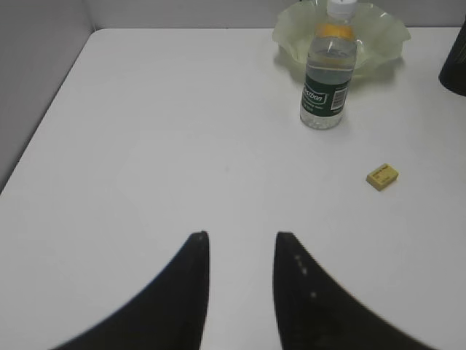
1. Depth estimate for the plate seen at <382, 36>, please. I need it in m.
I'd estimate 0.607 m.
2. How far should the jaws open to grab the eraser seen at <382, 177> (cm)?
Somewhere near 2.4 cm.
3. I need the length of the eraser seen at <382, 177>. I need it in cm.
3.6 cm, roughly.
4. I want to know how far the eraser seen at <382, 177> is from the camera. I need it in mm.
The camera is 429 mm from the eraser seen at <382, 177>.
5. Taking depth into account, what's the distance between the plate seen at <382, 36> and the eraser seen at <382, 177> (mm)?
Roughly 300 mm in a straight line.
